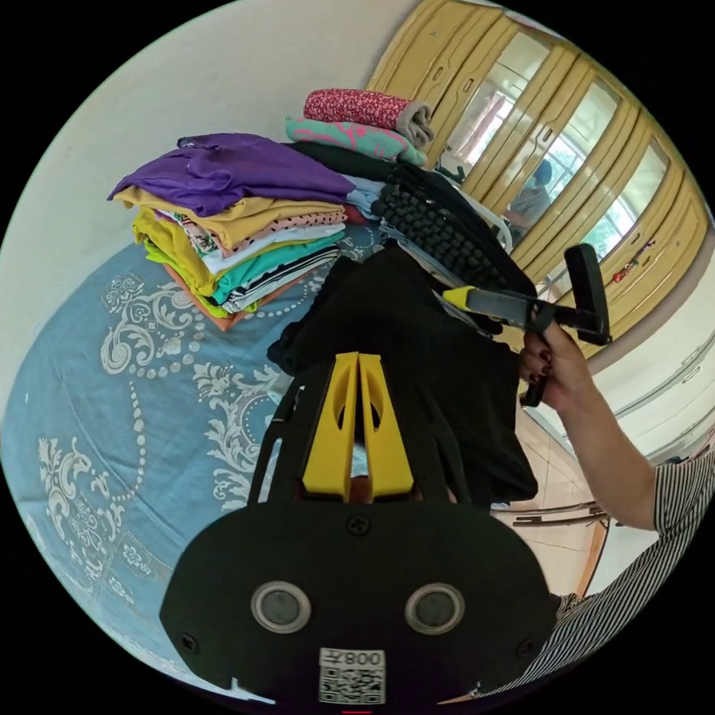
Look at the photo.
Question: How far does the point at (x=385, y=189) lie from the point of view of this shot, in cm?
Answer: 65.2 cm.

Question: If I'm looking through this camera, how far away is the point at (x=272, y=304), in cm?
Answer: 54.6 cm.

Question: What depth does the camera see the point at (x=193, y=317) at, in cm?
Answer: 45.1 cm.

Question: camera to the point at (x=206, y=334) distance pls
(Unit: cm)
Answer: 44.4 cm.

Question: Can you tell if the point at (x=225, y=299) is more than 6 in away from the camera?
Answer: Yes.

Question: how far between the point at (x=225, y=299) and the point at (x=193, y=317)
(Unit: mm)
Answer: 170 mm.

